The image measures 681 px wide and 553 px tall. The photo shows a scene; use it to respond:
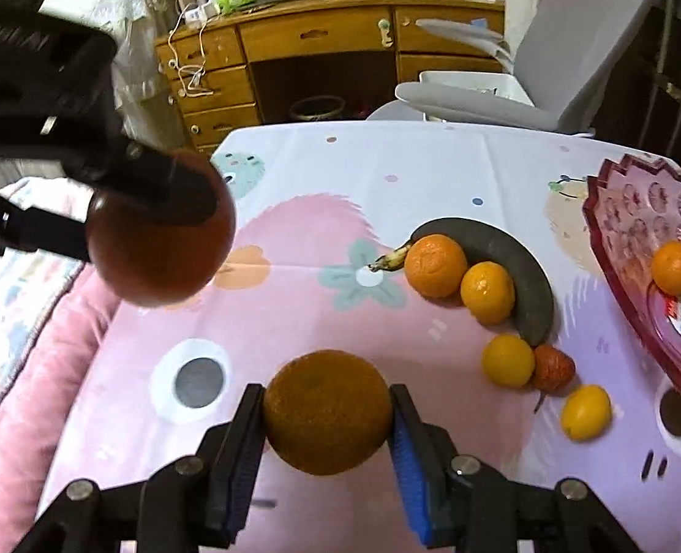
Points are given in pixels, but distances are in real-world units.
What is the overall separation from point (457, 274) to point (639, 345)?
0.530 ft

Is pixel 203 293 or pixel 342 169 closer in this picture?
pixel 203 293

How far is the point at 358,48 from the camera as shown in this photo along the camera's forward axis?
998 millimetres

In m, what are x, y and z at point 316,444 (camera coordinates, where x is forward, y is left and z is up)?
(0.094, 0.006, -0.045)

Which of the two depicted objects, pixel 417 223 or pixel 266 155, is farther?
pixel 266 155

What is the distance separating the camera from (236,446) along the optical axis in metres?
0.08

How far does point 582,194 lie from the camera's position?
13.01 inches

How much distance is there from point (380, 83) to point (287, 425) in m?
1.57

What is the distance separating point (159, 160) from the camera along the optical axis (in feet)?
0.32

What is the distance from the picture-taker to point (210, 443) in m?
0.08

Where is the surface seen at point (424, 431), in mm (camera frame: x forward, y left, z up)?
(91, -22, -40)

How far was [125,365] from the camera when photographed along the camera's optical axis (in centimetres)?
26.5

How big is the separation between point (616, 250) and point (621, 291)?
89 mm

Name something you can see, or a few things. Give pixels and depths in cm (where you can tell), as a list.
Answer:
- grey chair (539,59): 62.3 cm
- pink glass plate (624,224)
- pink cartoon cloth (312,218): 34.5 cm
- strawberry (554,368): 19.5 cm
- dark banana (514,258): 25.2 cm
- wooden desk (324,40): 99.3 cm

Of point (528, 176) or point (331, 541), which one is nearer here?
point (331, 541)

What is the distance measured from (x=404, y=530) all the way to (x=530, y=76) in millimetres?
865

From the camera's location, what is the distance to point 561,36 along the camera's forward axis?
524 millimetres

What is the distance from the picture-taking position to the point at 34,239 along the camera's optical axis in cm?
12.3
